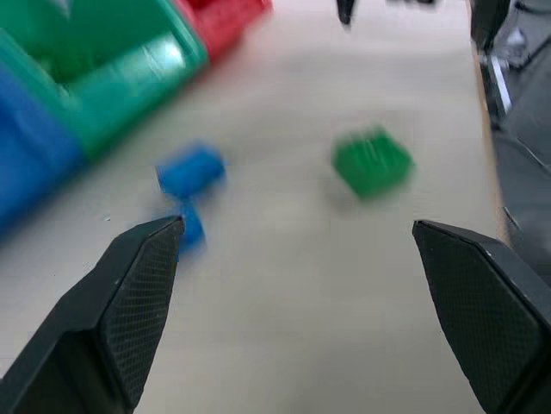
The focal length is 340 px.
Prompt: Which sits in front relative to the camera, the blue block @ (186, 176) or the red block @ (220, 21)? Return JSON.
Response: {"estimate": "blue block"}

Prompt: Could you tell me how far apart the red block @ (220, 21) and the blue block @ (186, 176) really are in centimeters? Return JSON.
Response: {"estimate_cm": 16.2}

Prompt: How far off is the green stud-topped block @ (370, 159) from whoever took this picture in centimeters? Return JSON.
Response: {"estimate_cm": 19.0}

